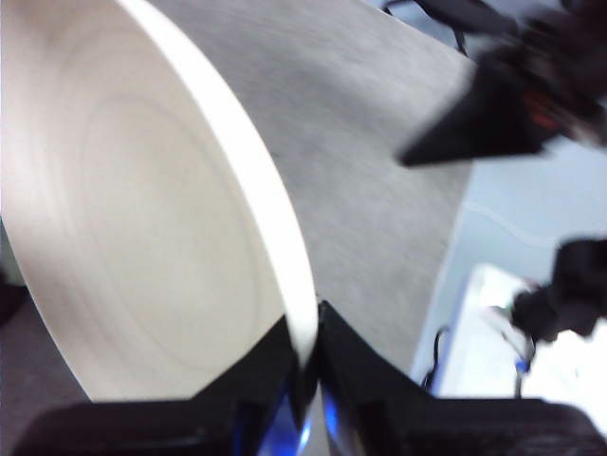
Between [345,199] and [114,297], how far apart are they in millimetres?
365

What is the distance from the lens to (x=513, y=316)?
497 mm

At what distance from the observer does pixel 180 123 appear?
0.131 m

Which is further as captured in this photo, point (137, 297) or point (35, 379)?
point (35, 379)

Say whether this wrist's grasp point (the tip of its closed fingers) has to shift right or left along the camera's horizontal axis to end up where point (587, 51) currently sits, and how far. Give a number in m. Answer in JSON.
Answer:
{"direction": "right", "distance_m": 0.118}

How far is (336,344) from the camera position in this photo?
0.101 meters

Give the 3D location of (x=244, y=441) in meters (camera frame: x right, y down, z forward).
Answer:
(-0.009, 0.030, 0.061)

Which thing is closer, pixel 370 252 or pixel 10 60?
pixel 10 60

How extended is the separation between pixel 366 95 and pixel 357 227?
0.218 m

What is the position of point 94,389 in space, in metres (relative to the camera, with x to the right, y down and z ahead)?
(-0.102, 0.075, 0.203)

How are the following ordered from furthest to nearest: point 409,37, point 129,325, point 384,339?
point 409,37 → point 384,339 → point 129,325

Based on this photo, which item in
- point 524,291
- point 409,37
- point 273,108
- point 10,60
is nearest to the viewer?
point 10,60

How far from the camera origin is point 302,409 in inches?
4.29

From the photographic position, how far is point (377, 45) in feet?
2.212

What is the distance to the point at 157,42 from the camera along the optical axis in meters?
0.096

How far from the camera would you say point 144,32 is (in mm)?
101

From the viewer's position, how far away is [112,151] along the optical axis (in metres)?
0.155

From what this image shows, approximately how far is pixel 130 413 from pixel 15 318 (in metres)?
0.409

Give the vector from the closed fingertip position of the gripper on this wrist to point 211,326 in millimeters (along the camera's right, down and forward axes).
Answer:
(-37, 6, 32)

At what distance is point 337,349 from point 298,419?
0.87 inches

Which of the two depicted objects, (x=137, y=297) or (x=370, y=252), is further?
(x=370, y=252)

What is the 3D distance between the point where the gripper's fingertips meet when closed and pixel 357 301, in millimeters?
351

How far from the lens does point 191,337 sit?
0.164 metres

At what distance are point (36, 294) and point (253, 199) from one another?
0.174m

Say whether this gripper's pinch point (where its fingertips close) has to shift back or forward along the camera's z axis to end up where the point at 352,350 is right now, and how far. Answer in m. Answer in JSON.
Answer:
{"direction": "back", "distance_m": 0.025}

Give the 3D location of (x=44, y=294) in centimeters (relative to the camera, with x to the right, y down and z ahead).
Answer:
(-12.9, 3.2, 21.0)

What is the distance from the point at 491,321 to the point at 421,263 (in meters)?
0.101
